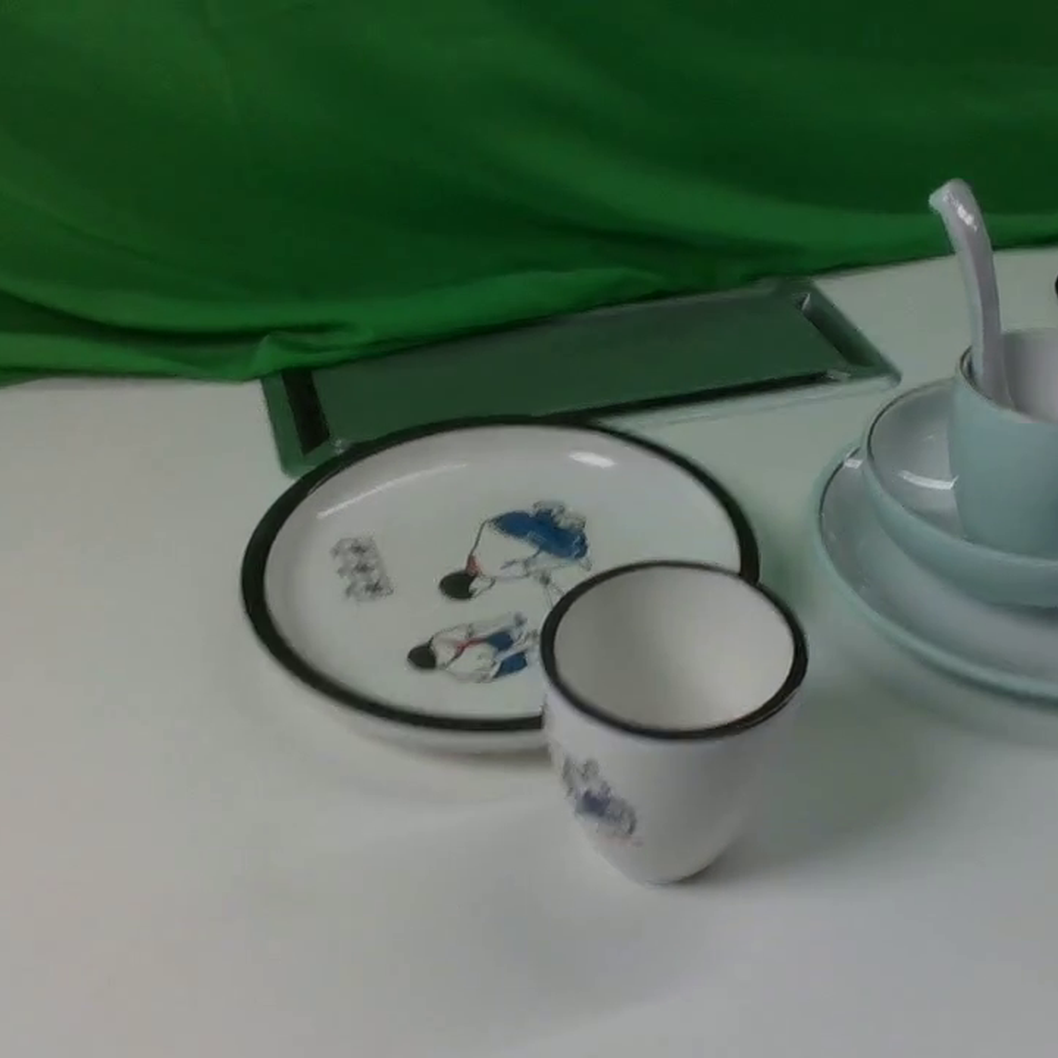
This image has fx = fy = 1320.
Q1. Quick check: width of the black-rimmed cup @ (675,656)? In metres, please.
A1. Roughly 0.07 metres

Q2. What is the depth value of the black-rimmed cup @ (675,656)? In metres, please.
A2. Roughly 0.41 metres

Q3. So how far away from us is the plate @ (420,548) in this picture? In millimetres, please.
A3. Roughly 523 millimetres

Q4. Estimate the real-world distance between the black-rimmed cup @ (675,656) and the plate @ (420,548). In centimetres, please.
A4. Roughly 15 centimetres

